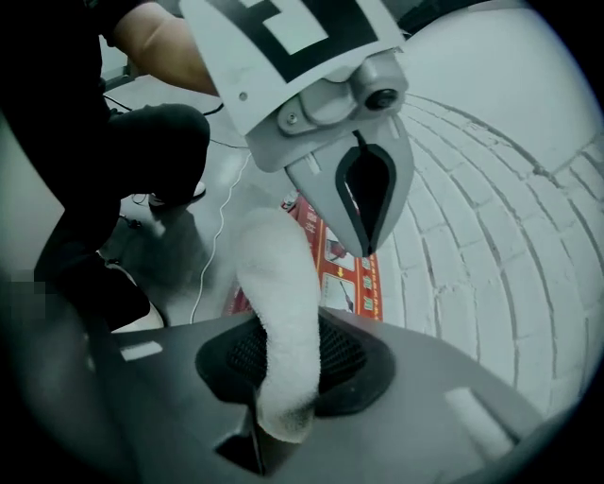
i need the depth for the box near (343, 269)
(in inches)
around 7.9 inches
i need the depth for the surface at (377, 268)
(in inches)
around 9.7 inches
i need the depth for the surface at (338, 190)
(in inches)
around 3.6 inches
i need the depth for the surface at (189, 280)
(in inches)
around 20.9 inches
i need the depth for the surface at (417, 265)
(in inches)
around 9.2 inches
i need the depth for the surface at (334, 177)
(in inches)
around 3.4 inches
